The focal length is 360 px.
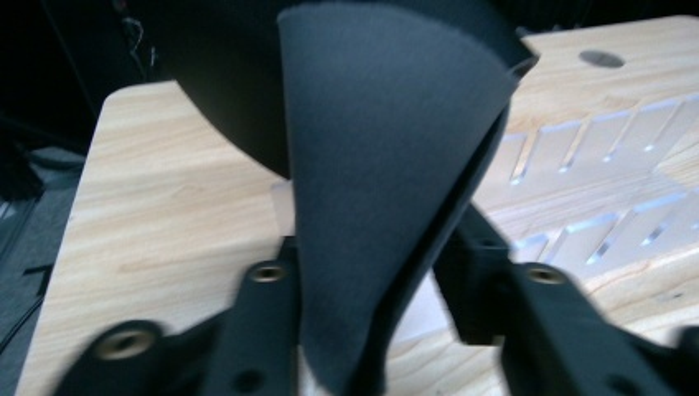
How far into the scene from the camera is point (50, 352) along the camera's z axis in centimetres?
18.5

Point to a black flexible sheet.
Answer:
(388, 165)
